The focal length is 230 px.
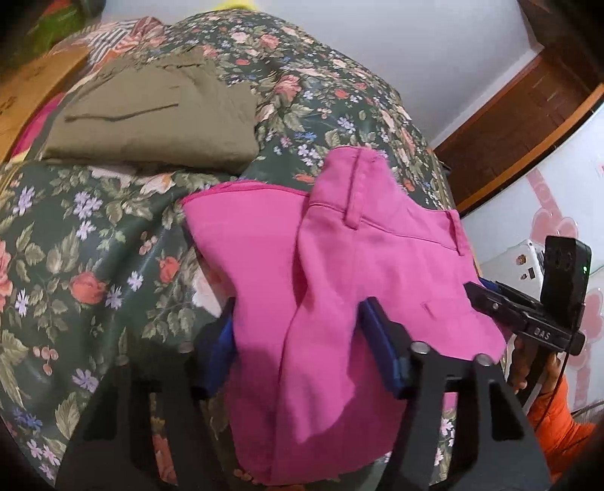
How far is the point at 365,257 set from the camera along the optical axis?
118mm

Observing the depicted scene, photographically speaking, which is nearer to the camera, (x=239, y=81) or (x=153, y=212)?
(x=153, y=212)

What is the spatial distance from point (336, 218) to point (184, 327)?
0.102m

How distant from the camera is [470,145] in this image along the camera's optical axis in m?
1.600

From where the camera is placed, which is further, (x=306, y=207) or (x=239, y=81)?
(x=239, y=81)

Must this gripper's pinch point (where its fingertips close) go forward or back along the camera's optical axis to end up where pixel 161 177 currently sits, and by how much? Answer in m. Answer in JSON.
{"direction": "forward", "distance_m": 0.023}

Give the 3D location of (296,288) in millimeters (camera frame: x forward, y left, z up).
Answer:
(106, 3, -21)

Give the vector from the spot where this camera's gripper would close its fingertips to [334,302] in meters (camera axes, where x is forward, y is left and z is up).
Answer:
(-0.031, -0.014, 0.009)

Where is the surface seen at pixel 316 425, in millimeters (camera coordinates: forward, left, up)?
(73, -5, -74)

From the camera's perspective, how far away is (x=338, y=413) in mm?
78

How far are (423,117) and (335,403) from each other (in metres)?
2.329

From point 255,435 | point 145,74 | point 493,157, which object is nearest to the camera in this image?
point 255,435

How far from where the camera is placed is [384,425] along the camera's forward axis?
72mm

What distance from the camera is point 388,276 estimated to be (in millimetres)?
124

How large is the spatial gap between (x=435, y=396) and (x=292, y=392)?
0.055 meters

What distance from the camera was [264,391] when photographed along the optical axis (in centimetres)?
8.4

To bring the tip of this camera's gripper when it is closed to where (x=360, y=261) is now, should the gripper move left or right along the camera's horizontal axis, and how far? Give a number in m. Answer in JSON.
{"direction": "right", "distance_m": 0.029}

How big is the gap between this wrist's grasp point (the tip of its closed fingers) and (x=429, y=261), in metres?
0.096

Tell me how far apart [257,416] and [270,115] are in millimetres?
269

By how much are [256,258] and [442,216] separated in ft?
0.610

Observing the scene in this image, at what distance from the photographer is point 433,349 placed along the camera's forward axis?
71 millimetres

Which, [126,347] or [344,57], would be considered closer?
[126,347]

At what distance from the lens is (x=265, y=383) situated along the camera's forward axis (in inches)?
3.35

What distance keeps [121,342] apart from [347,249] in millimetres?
140

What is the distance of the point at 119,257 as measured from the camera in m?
0.106

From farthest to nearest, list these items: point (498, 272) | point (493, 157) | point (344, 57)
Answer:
point (493, 157)
point (498, 272)
point (344, 57)

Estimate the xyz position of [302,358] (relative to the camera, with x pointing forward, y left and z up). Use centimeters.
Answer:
(8.6, 0.0, -4.7)
